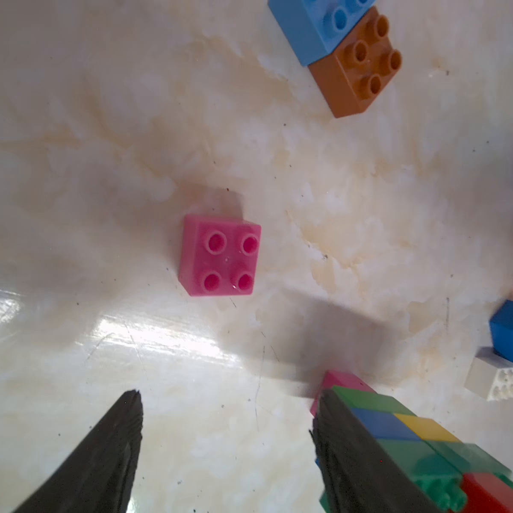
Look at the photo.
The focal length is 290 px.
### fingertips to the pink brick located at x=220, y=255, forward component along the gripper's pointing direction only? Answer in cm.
In the pointing direction, the distance still to close between the jaws and the pink brick located at x=220, y=255 is 4.6 cm.

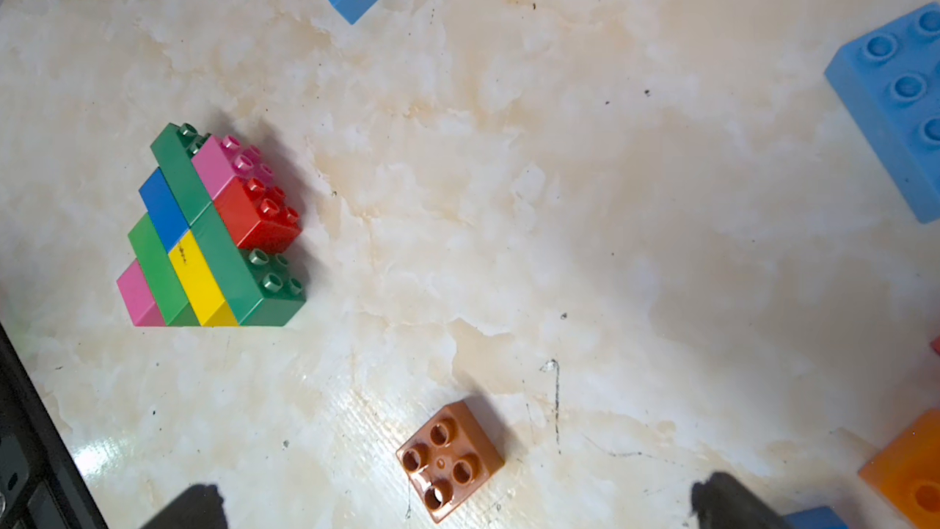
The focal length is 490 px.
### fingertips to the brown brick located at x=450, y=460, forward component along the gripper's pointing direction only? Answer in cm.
In the pointing direction, the distance still to close between the jaws and the brown brick located at x=450, y=460 is 8.2 cm.

